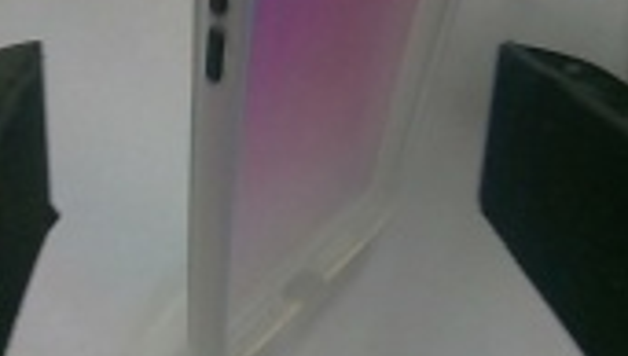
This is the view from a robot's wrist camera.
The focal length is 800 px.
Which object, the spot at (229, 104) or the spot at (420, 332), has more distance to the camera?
the spot at (420, 332)

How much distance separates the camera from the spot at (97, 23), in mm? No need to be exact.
about 264 mm

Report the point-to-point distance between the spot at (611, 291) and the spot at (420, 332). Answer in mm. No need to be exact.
about 182 mm

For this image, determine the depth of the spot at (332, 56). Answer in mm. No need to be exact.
about 156 mm

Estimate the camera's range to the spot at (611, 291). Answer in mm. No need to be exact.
about 89 mm

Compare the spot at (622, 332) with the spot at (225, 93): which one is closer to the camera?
the spot at (622, 332)

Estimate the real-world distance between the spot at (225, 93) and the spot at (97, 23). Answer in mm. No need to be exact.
about 163 mm

